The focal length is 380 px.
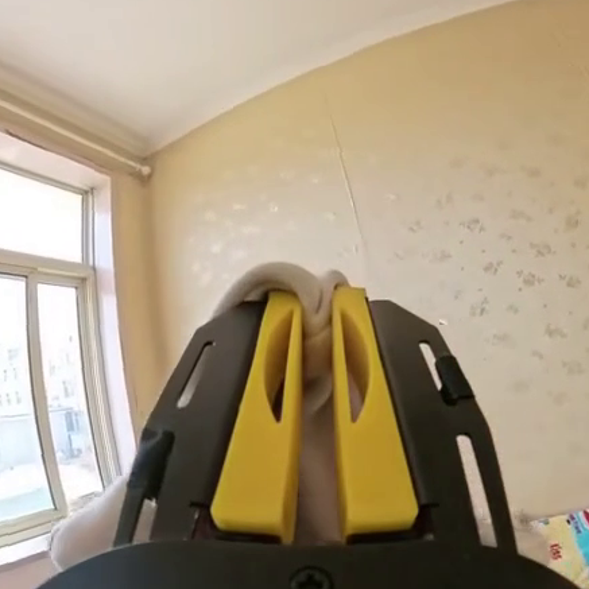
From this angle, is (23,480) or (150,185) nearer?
(23,480)

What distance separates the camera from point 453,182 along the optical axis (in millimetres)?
1609

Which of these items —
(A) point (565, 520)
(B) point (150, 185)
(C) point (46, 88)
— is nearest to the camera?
(A) point (565, 520)

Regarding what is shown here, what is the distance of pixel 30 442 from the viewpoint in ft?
4.985

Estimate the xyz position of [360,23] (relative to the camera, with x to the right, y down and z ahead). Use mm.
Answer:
(354, -1502, 1748)

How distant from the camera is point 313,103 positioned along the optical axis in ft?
6.459

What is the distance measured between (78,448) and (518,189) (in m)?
2.573

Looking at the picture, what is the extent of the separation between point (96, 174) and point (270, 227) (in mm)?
1131

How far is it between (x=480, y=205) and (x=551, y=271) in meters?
0.436

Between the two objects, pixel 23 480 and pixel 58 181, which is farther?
pixel 58 181

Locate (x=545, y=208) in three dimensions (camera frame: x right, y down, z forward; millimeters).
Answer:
(1116, -384, 1423)

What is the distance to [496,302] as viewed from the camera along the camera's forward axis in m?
1.480

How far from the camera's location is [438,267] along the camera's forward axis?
1602 millimetres

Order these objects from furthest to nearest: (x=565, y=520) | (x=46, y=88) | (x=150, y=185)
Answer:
(x=150, y=185)
(x=46, y=88)
(x=565, y=520)

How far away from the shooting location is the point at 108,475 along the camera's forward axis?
185.8cm

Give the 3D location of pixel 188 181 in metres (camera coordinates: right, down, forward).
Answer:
(-0.682, -0.715, 2.276)

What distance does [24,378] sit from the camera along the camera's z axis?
1593mm

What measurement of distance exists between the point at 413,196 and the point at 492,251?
453mm

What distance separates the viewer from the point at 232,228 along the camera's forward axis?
6.837ft

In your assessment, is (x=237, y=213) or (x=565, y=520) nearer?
(x=565, y=520)

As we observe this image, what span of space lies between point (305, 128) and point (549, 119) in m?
1.284

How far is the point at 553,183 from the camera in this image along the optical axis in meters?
1.412

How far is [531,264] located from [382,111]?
1074 mm
